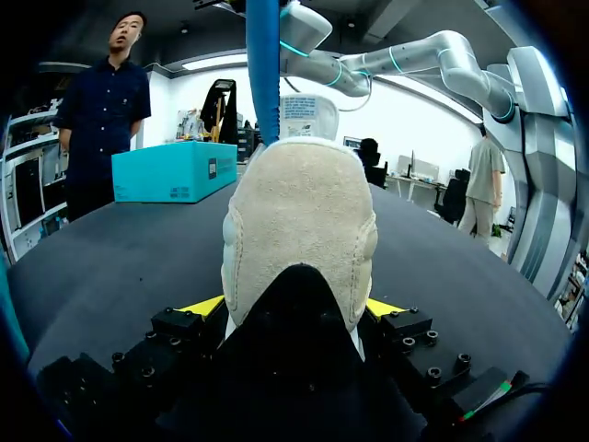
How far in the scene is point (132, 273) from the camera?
15.0cm

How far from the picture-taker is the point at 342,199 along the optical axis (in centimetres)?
7.8

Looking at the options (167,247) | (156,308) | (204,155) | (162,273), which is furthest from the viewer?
(204,155)

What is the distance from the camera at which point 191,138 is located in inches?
110.40

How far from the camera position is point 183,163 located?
0.36 metres

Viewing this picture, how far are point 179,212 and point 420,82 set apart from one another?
3736 mm

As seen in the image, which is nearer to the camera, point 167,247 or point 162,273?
point 162,273

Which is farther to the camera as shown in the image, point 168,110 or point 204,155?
point 168,110

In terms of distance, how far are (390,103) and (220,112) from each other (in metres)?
2.79

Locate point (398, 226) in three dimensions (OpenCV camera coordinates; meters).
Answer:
(0.212, 0.002, 0.348)

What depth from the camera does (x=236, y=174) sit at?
2.322 feet

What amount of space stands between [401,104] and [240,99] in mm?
2820

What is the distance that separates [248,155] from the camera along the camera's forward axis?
2.59 metres

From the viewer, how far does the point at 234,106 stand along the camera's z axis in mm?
1977

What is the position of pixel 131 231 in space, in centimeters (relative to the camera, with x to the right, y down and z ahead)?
(-26.4, 0.9, 23.6)

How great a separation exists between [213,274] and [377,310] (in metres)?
0.15

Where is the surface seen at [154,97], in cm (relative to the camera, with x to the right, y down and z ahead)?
(-241.3, -223.9, 216.2)

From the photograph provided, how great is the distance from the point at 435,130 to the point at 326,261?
13.985 ft

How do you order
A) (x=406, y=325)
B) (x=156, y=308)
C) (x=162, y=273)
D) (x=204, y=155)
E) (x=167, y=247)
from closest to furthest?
(x=406, y=325) < (x=156, y=308) < (x=162, y=273) < (x=167, y=247) < (x=204, y=155)

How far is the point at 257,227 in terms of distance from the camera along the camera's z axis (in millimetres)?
79

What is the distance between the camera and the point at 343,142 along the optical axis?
2868mm

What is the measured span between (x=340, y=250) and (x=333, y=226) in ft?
0.04

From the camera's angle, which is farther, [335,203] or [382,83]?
[382,83]
